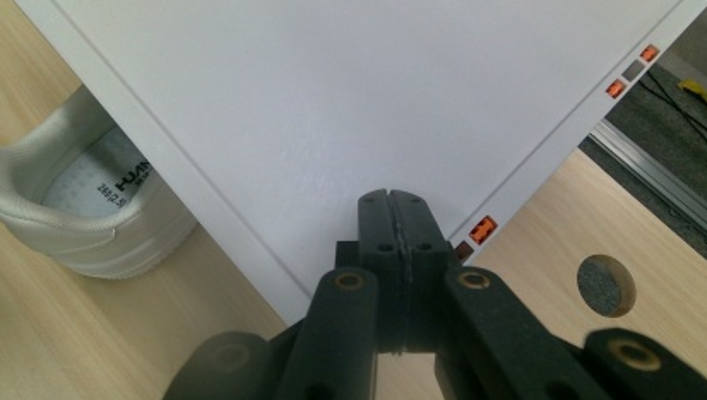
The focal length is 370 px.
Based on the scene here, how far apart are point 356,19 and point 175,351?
23.6 centimetres

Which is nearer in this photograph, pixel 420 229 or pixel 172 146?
pixel 420 229

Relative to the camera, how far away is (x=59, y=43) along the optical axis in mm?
113

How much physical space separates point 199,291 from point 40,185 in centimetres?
12.0

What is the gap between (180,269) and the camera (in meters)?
0.268

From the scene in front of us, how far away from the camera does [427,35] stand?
14.8 cm

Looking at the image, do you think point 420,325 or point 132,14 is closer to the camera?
point 420,325

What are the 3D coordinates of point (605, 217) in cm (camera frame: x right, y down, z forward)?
(21.7, 1.5, 31.7)

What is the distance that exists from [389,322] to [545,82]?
117 mm

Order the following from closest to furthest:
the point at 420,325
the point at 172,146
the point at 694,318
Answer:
the point at 420,325 < the point at 172,146 < the point at 694,318

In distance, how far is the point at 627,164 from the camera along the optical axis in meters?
1.152

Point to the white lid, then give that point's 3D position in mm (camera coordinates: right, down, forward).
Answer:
(336, 105), at (-6, -34, 134)

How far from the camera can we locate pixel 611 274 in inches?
12.35

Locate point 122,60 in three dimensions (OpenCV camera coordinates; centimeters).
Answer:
(-7.2, -4.4, 11.6)

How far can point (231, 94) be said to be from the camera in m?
0.132

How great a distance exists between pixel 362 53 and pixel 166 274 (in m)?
0.215

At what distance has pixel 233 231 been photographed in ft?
0.374

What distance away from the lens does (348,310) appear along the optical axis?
0.063 m
